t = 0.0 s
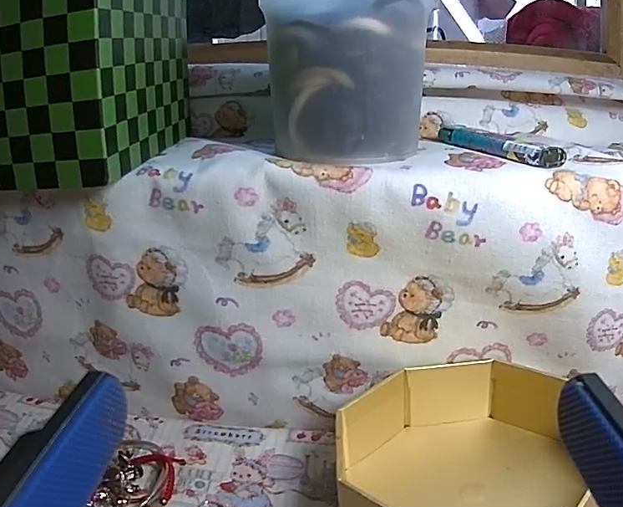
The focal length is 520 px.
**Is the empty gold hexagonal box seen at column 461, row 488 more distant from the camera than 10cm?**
yes

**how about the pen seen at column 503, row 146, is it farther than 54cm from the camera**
no

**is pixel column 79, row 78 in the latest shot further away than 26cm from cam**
no

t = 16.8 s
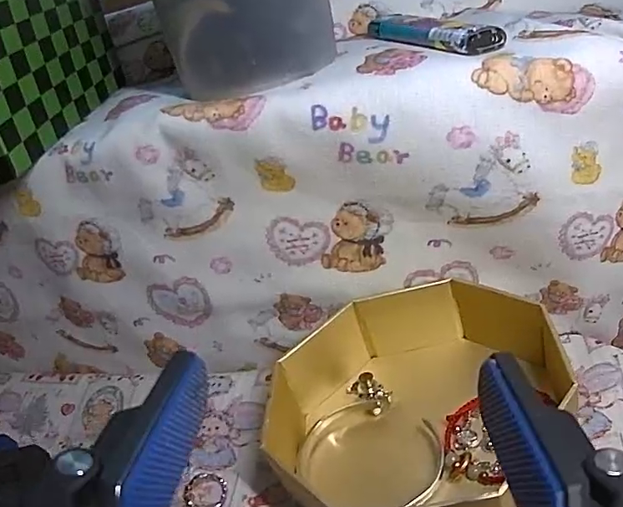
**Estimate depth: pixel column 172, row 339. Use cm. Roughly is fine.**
28cm

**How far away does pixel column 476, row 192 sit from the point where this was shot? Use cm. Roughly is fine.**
20cm

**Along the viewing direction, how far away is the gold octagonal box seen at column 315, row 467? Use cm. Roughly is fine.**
21cm

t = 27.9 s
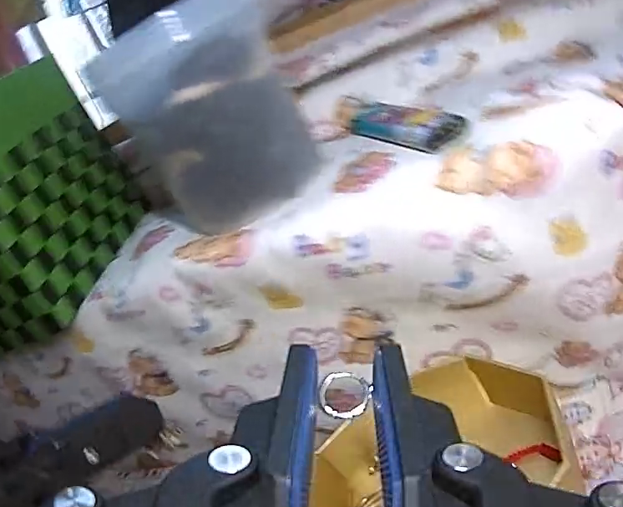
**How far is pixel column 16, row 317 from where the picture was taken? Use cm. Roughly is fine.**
25cm

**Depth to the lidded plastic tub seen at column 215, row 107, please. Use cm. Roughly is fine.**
21cm

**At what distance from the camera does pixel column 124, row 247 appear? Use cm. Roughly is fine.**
31cm

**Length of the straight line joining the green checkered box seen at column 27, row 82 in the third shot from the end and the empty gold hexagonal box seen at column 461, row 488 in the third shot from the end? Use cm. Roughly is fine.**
27cm

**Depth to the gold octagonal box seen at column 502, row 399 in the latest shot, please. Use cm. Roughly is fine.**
24cm

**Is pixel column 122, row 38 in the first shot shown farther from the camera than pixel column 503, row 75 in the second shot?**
yes

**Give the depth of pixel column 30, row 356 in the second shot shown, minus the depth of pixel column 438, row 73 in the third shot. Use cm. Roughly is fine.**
4cm

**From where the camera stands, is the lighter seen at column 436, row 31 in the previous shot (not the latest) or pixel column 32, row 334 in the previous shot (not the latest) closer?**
the lighter seen at column 436, row 31 in the previous shot (not the latest)

